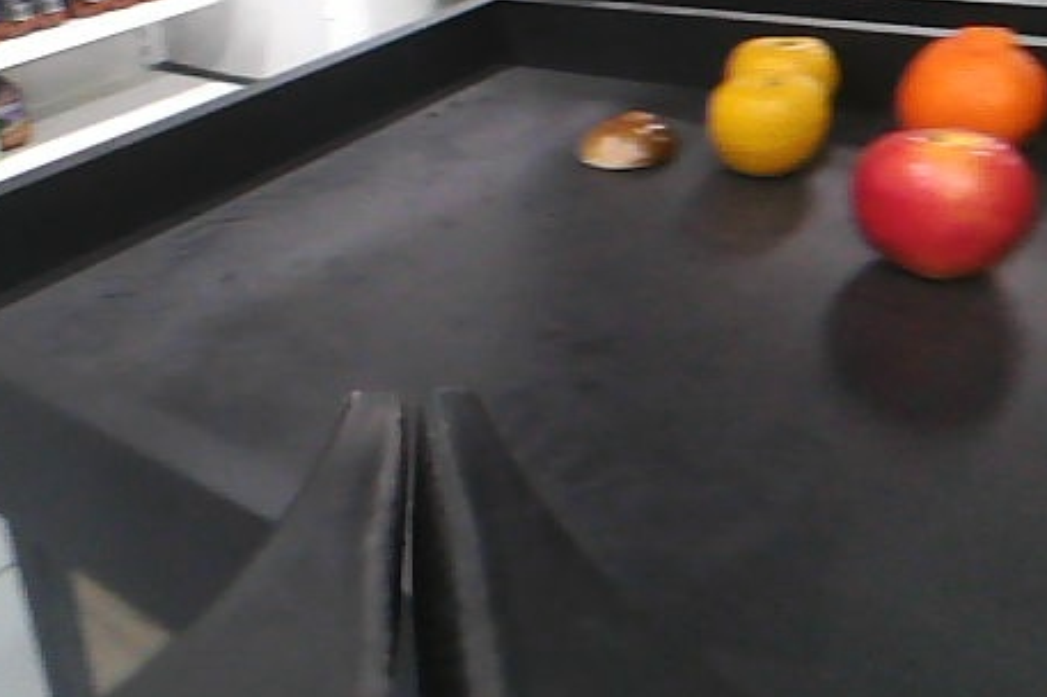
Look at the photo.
Is the strip of image to the left of the red apple at [945, 200] wider than the strip to its right?
yes
Listing the red apple at [945, 200] and the lemon at [766, 115] by position from left to right, someone accidentally reversed the order. Which ended up first, the lemon at [766, 115] or the red apple at [945, 200]?
the red apple
Suppose two copies of the lemon at [766, 115] slid sideways at the same speed in opposite directions. Which way, left or right, is the one that exits the photo last going?
left
